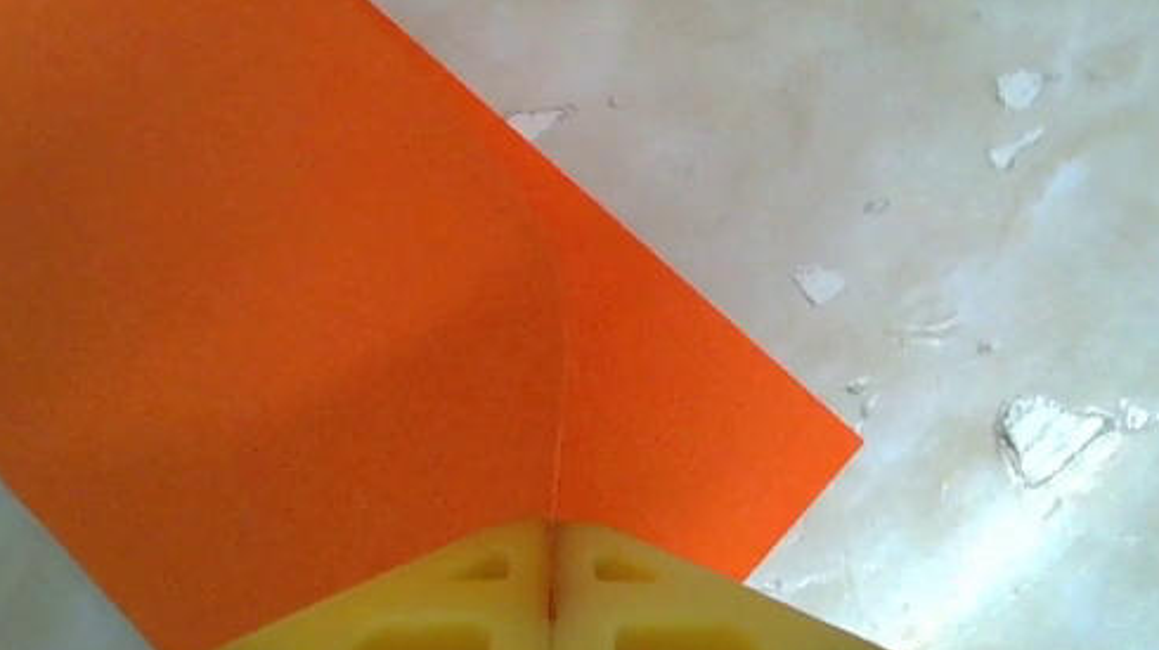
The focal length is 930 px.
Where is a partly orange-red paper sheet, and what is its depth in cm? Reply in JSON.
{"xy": [268, 317], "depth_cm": 15.1}
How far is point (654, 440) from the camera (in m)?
0.15
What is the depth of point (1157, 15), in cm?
15.6
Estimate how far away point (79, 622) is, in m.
0.15
